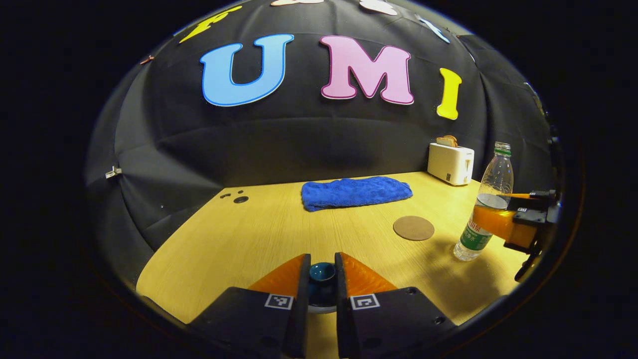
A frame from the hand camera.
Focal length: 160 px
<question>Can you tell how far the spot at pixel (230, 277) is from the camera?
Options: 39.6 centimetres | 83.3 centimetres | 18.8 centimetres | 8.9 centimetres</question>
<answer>18.8 centimetres</answer>
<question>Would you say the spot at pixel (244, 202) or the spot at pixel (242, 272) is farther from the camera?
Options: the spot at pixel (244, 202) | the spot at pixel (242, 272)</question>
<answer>the spot at pixel (244, 202)</answer>
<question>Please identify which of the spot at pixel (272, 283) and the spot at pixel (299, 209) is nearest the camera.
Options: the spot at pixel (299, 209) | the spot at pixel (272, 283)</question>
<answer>the spot at pixel (272, 283)</answer>
